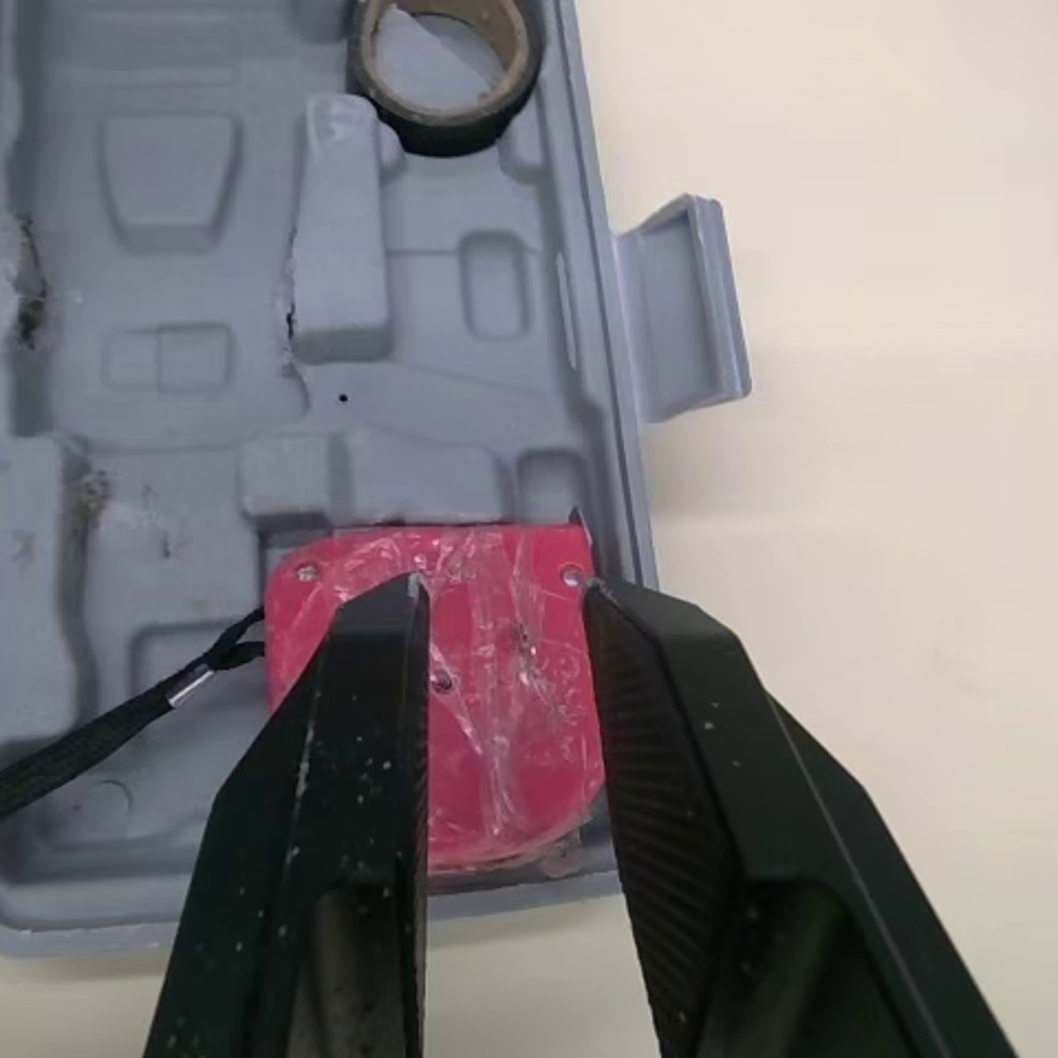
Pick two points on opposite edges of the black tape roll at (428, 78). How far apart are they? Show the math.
Actual size ≈ 3.9 cm
Edges: (351, 78), (536, 78)
Apparent size = 536 - 351 = 185 px
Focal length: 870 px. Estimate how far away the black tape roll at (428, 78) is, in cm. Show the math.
Depth = focal length × actual size / apparent size = 870 × 3.9 / 185 = 18.3 cm
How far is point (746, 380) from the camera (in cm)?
14.8
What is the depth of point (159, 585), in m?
0.156
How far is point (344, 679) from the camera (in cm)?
7.3
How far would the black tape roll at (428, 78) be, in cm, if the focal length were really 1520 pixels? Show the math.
Depth = focal length × actual size / apparent size = 1520 × 3.9 / 185 = 32.0 cm
